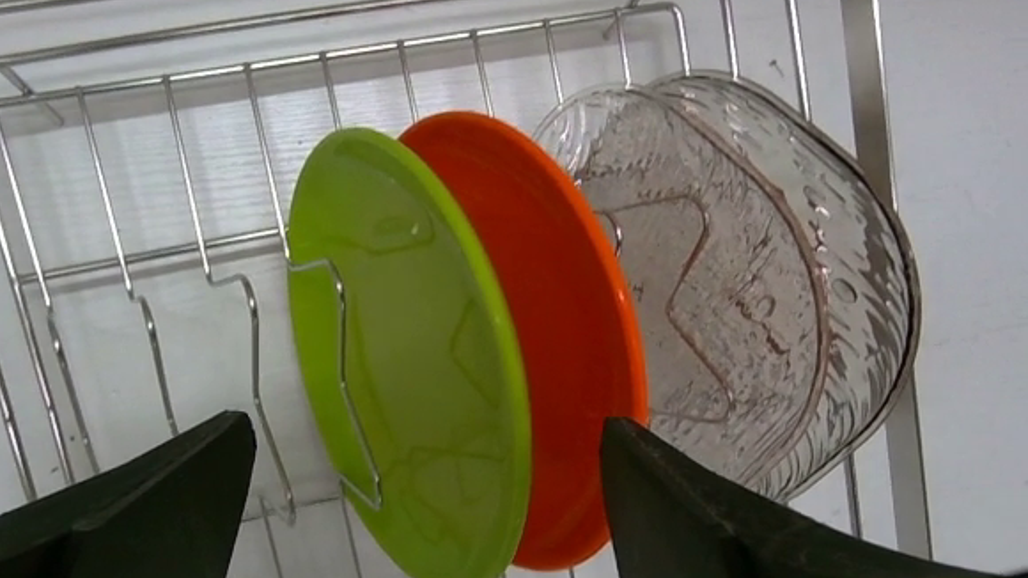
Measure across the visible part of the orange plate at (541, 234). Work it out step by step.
Actual size: about 12.1 cm
Edges: (489, 117), (603, 543)
Size in the image = sqrt((603 - 489)^2 + (543 - 117)^2) = 441 px
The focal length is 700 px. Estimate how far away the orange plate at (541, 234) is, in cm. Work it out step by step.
Distance = focal length * actual size / size in the image = 700 * 12.1 / 441 = 19.2 cm
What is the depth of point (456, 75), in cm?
29.5
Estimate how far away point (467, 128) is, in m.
0.195
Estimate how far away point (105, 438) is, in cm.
28.7
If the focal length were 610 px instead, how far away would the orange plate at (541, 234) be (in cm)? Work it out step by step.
Distance = focal length * actual size / size in the image = 610 * 12.1 / 441 = 16.7 cm
